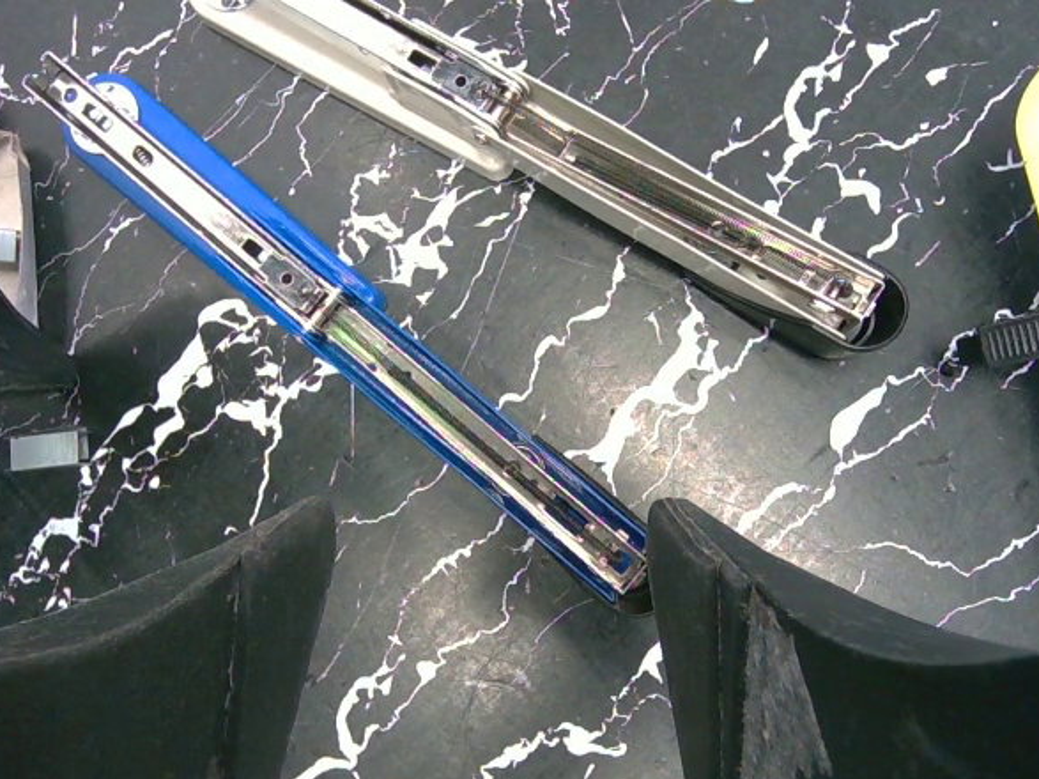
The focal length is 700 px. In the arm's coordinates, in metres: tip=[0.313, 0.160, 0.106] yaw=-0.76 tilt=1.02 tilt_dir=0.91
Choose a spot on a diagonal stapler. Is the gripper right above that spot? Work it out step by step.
Diagonal stapler: pixel (836, 305)
Where the gripper would land: (528, 514)
Offset right in the picture ≈ 0.093 m
Offset up in the picture ≈ 0.062 m
Picture right, in the arm's axes = (cos(yaw), sin(yaw)) = (cos(-0.76), sin(-0.76)) = (0.725, -0.689)
Picture up, in the arm's axes = (-sin(yaw), cos(yaw)) = (0.689, 0.725)
Move = offset right × picture right + offset up × picture up = 0.093 × (0.725, -0.689) + 0.062 × (0.689, 0.725) = (0.110, -0.019) m
Target = tip + move = (0.313, 0.160) + (0.110, -0.019) = (0.423, 0.141) m
Length of the move = √(0.110² + (-0.019)²) = 0.112 m
Lined up (within 0.02 m)? 0.112 ≥ 0.02, so no
